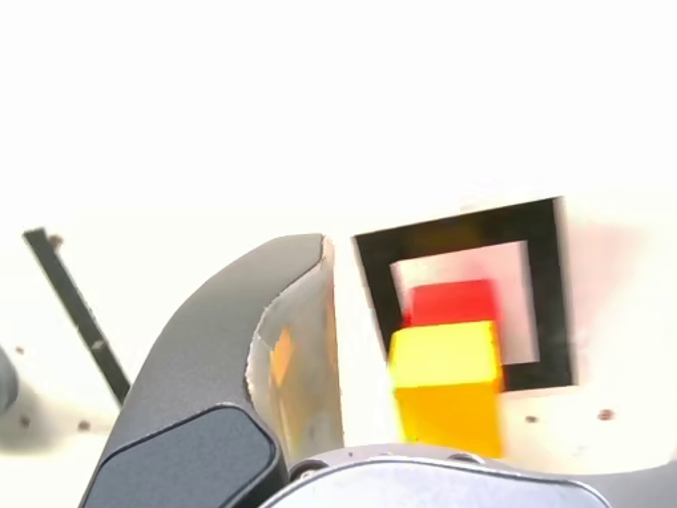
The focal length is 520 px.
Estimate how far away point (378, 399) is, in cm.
30.7
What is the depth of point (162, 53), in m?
0.236
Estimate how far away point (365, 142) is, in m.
0.237
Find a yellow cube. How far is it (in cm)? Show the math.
Location: (446, 366)
Edge pixels: (394, 389), (500, 389)
Size in pixels = 500 - 394 = 106 px
True size ≈ 4.0 cm
Depth = focal length × true size / size in pixels = 520 × 4.0 / 106 = 19.6 cm
